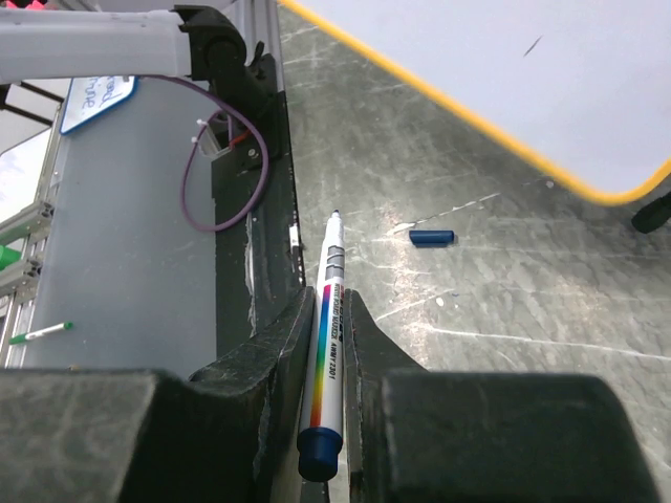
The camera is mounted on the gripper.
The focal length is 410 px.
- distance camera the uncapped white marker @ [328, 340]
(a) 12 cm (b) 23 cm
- a
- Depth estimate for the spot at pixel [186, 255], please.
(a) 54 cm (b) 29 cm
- a
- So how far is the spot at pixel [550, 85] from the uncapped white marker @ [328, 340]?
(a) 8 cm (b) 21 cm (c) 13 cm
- b
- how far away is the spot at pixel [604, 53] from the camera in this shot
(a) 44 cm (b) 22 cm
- b
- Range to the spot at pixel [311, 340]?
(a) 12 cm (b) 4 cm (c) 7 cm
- a
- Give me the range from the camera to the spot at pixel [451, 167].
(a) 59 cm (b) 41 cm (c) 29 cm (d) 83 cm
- b
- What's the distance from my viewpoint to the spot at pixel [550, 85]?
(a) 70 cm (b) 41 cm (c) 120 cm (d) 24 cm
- d
